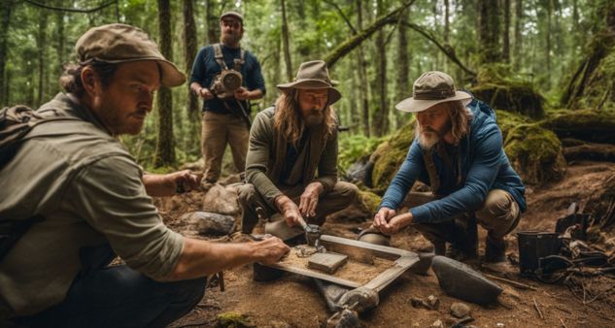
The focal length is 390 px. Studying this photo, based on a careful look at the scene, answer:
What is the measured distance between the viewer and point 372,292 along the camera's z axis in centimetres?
278

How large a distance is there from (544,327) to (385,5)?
12.5 m

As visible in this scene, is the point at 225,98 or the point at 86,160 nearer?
the point at 86,160

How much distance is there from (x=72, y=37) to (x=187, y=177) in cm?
2316

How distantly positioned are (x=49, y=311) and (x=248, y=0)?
14.6 m

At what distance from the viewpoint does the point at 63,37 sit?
20453mm

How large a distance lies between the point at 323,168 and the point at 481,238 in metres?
2.32

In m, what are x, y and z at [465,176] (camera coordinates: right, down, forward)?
(1.56, 0.12, 3.79)

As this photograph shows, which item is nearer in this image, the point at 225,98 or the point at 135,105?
the point at 135,105

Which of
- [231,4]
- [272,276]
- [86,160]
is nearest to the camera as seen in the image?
[86,160]

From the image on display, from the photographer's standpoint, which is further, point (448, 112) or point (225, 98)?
point (225, 98)

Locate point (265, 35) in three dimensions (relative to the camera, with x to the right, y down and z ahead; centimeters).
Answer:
(-236, -727, 2175)

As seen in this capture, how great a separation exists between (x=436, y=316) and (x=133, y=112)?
256 cm

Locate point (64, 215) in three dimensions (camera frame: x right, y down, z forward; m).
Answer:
(-1.08, 0.23, 1.71)

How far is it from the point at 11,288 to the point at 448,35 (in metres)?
22.2

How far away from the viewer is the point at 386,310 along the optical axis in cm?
299

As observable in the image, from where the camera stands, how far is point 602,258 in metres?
3.76

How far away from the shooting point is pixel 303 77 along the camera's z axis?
3.96 meters

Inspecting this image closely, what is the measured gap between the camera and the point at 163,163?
7848mm

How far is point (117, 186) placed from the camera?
1.69 meters

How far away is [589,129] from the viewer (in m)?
6.74

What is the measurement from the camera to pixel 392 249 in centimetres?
364

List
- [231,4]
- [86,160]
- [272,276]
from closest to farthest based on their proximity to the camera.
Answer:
[86,160] < [272,276] < [231,4]
